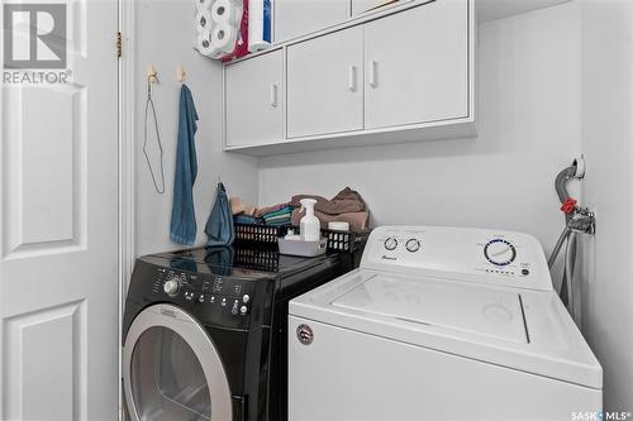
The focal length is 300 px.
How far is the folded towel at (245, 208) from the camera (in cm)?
186.6
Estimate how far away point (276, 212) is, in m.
1.78
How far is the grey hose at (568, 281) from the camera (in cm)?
118.1
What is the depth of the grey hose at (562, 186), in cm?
128.6
